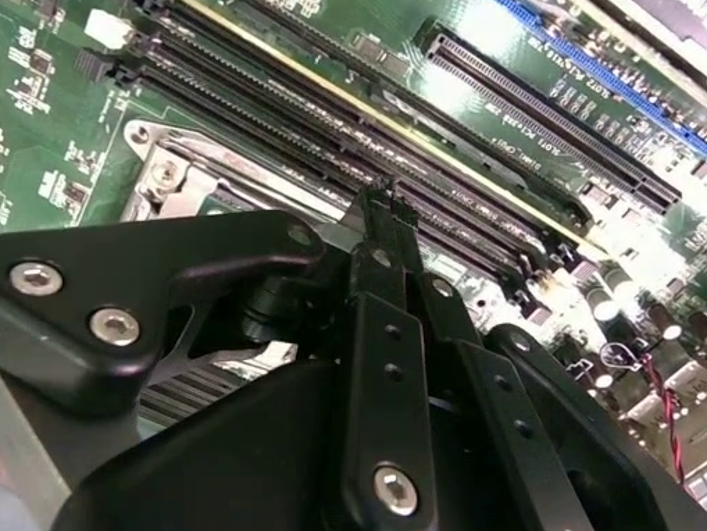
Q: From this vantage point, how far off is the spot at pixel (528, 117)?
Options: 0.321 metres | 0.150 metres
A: 0.150 metres
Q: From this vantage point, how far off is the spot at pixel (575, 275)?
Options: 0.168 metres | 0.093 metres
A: 0.168 metres
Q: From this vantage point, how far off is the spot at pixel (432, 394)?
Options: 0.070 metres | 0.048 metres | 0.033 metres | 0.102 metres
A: 0.102 metres
